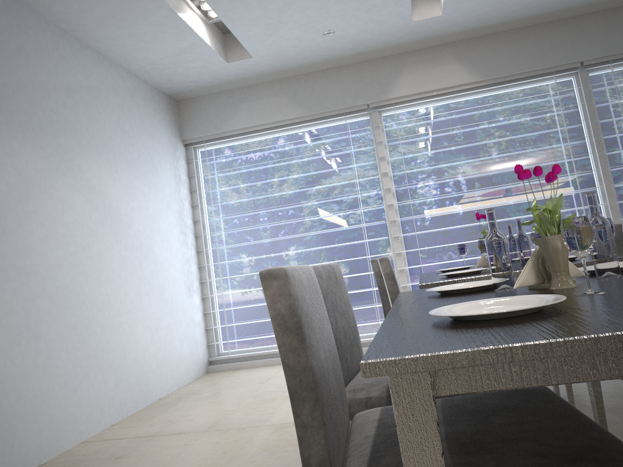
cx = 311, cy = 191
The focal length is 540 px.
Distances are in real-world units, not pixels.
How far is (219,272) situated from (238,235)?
1.27ft

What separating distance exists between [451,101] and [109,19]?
2854 millimetres

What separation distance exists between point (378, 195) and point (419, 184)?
1.22 ft

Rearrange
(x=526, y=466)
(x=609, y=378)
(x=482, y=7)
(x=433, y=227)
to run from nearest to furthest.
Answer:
1. (x=609, y=378)
2. (x=526, y=466)
3. (x=482, y=7)
4. (x=433, y=227)

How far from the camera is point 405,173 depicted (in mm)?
4742

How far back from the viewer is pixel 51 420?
2.77 m

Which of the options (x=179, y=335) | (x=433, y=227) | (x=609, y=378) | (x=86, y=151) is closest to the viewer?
(x=609, y=378)

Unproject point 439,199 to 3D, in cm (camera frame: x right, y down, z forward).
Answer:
(111, 7, 466)

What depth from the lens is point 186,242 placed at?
475 cm

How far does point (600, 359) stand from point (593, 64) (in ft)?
14.8

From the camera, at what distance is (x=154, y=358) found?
12.7ft

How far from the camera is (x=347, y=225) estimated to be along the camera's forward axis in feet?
15.7

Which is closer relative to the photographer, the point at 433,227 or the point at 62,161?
the point at 62,161

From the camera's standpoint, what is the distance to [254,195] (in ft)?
16.4

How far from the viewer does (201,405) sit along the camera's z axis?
3.46 metres

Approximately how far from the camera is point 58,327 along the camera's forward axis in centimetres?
294

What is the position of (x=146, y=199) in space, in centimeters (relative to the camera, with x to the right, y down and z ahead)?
(-128, 6, 418)

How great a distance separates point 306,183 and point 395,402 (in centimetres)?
428

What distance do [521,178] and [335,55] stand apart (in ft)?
11.8

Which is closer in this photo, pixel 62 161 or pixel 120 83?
pixel 62 161

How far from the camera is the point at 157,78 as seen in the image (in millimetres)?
4491

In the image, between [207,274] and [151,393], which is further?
[207,274]

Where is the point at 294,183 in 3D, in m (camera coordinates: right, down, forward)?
(-0.15, -0.07, 4.93)
